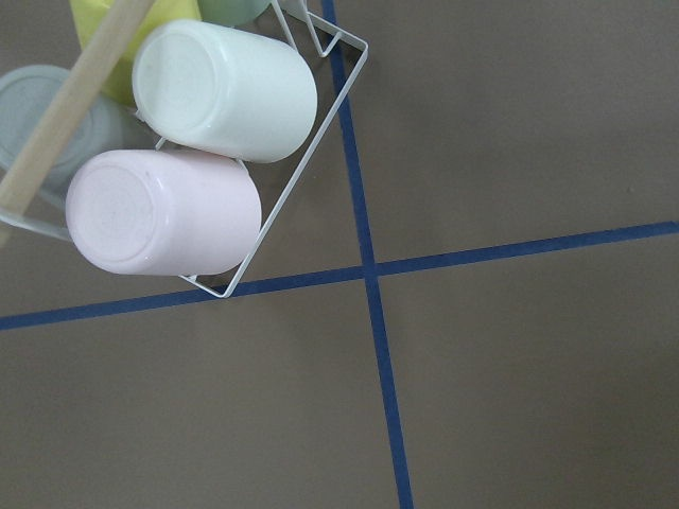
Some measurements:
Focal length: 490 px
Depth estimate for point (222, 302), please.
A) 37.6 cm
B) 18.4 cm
A
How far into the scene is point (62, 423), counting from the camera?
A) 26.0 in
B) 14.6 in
B
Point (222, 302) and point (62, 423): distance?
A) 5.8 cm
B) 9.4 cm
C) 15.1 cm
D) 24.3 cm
C
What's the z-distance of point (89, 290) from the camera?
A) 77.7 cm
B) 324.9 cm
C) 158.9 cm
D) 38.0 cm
D
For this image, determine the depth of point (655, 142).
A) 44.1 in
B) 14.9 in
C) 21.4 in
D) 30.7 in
B
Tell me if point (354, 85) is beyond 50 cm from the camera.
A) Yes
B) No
B
